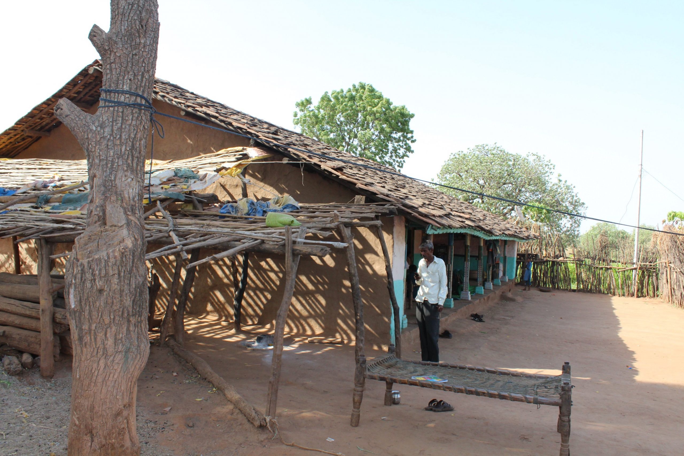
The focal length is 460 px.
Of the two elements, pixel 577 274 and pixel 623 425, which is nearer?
pixel 623 425

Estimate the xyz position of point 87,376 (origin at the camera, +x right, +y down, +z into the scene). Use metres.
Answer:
(-1.69, 0.99, 3.06)

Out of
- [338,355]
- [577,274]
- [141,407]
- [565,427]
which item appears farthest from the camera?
[577,274]

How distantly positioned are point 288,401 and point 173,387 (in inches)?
58.4

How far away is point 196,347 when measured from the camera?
25.0 ft

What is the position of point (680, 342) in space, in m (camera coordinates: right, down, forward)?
(7.53, 2.55, 10.24)

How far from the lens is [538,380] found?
15.6ft

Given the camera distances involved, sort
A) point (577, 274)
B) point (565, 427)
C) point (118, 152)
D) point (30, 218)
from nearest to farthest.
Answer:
point (118, 152), point (565, 427), point (30, 218), point (577, 274)

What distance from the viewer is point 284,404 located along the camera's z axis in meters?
5.31

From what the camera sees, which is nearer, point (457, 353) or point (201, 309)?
point (457, 353)

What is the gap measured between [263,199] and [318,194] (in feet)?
3.31

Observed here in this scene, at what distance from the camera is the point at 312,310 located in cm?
845

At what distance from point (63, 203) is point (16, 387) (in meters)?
2.70

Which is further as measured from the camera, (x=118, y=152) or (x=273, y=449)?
(x=273, y=449)

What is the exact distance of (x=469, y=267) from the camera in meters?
13.7

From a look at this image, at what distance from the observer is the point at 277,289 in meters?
8.85

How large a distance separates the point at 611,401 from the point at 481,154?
28.3m

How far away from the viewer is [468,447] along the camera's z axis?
4.41 metres

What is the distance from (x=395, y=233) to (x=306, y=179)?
2.02 meters

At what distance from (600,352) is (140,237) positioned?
9150 millimetres

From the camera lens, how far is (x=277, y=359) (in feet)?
15.3

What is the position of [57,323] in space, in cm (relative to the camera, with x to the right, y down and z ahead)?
(-366, 122, 591)

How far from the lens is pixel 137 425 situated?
15.1 ft
